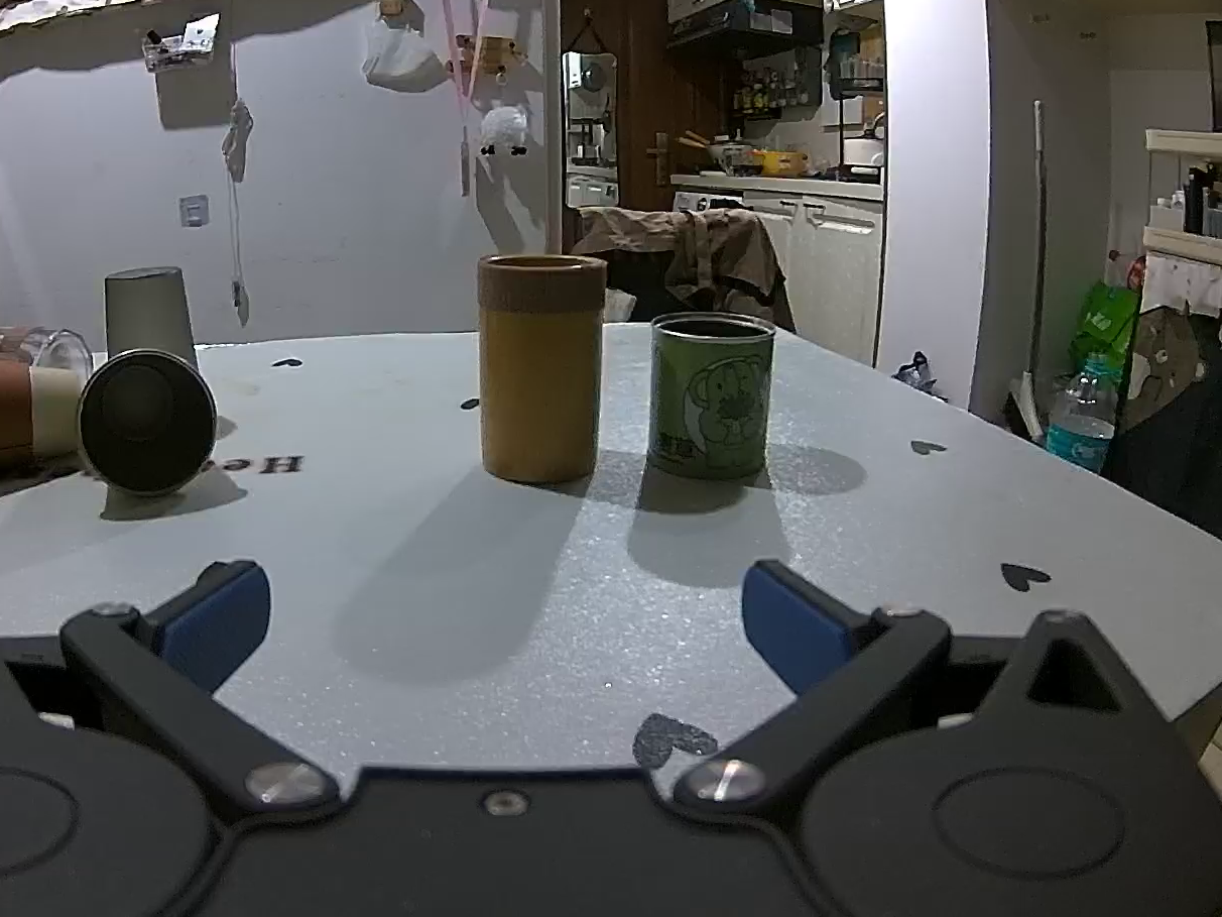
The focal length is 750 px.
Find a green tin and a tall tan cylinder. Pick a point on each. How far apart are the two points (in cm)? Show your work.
Green tin: at (711, 361), depth ≈ 40.2 cm
Tall tan cylinder: at (537, 303), depth ≈ 39.8 cm
Offset across the image ≈ 10.0 cm
Depth offset = 40.2 - 39.8 = 0.4 cm
Distance = √(offset across the image² + depth offset²) = √(10.0² + 0.4²) = 10.0 cm
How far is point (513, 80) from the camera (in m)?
1.31
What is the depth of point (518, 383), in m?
0.41
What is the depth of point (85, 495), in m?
0.39
